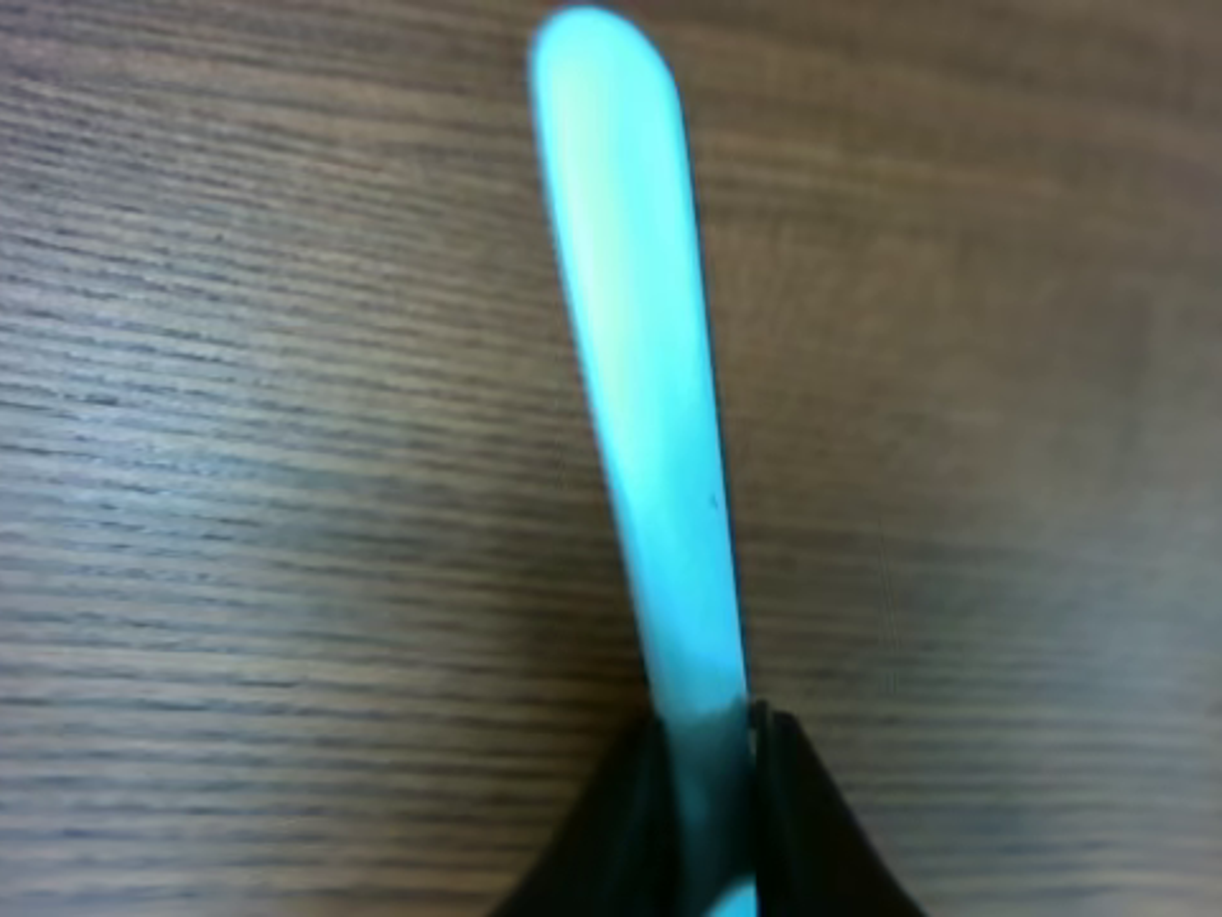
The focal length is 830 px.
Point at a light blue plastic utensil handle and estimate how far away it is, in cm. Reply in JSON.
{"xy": [599, 75], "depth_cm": 10.4}
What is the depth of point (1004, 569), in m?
0.121
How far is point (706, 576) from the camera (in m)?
0.102
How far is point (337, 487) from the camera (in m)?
0.097
